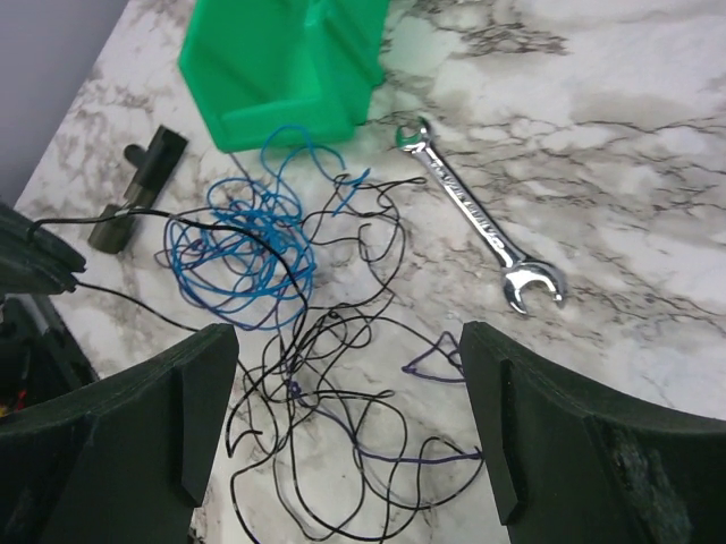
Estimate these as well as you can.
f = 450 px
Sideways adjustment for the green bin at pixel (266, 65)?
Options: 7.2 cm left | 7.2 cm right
7.2 cm left
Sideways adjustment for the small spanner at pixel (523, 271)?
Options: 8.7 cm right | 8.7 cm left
8.7 cm right
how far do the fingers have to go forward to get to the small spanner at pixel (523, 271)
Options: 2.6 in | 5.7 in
2.6 in
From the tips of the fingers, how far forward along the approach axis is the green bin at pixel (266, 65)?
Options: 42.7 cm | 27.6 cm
27.6 cm
